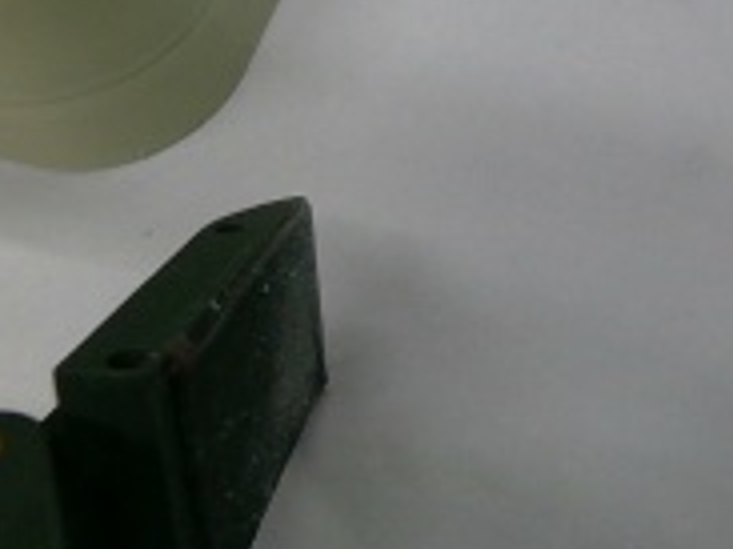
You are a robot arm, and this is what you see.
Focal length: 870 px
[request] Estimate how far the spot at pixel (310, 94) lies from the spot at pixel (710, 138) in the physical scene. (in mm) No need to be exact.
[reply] Roughly 56 mm
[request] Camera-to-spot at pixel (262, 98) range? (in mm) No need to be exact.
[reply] Roughly 126 mm
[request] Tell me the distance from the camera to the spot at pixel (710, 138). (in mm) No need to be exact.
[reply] Roughly 110 mm
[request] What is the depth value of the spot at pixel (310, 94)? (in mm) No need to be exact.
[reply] Roughly 125 mm
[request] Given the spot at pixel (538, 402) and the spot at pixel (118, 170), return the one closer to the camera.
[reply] The spot at pixel (538, 402)
